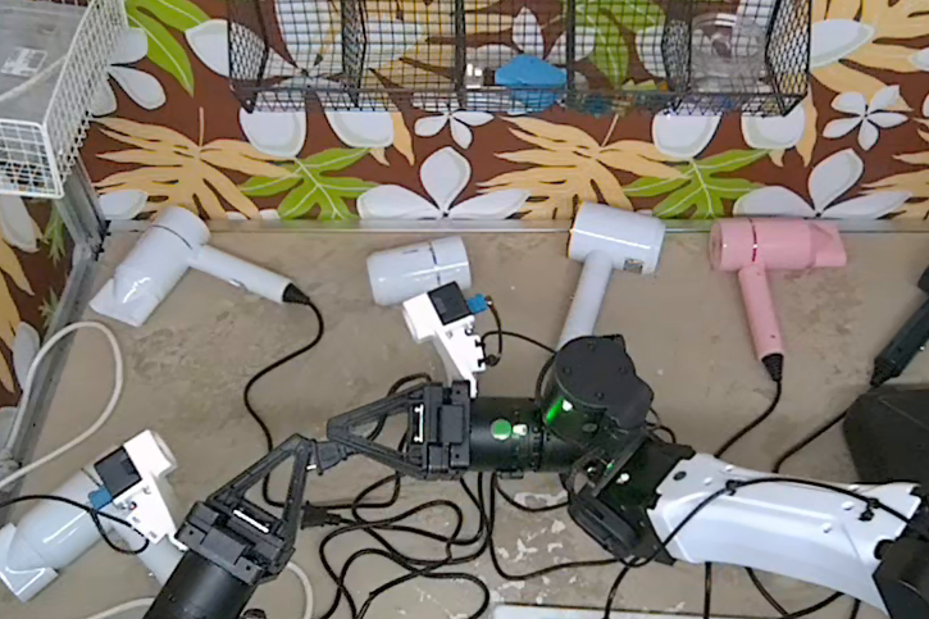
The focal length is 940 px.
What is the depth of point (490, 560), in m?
0.939
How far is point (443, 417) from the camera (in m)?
0.664
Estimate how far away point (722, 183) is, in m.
1.221
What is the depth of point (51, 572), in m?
0.904
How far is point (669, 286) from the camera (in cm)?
117.8
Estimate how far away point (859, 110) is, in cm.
113.2
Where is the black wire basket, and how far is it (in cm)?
(354, 5), 98.1 cm
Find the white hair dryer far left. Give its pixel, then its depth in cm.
(159, 253), 114.5 cm
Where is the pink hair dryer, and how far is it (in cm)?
(750, 249), 113.6 cm
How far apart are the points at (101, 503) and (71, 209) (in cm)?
66.3
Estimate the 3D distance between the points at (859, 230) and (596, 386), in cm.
75.6
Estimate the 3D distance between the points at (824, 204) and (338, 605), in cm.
81.6
